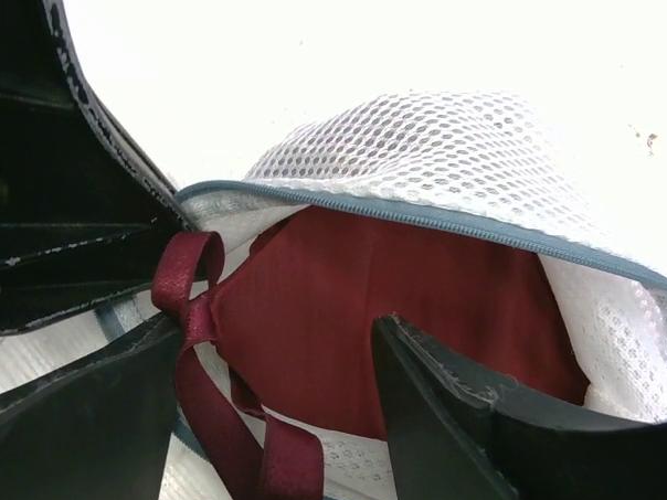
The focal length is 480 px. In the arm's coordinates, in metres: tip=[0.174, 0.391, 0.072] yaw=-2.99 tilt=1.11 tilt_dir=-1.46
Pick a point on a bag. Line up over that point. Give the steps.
Bag: at (409, 190)
Where the gripper would land: (275, 325)
Offset right in the picture ≈ 0.031 m
Offset up in the picture ≈ 0.030 m
Picture right, in the arm's axes = (cos(yaw), sin(yaw)) = (cos(-2.99), sin(-2.99)) = (-0.989, -0.151)
Picture up, in the arm's axes = (-sin(yaw), cos(yaw)) = (0.151, -0.989)
Move = offset right * picture right + offset up * picture up = 0.031 * (-0.989, -0.151) + 0.030 * (0.151, -0.989) = (-0.026, -0.034) m
New position = tip + move = (0.174, 0.391) + (-0.026, -0.034) = (0.148, 0.357) m
Length of the move = sqrt((-0.026)^2 + (-0.034)^2) = 0.043 m
Already lined up (within 0.02 m)? 0.043 >= 0.02, so no
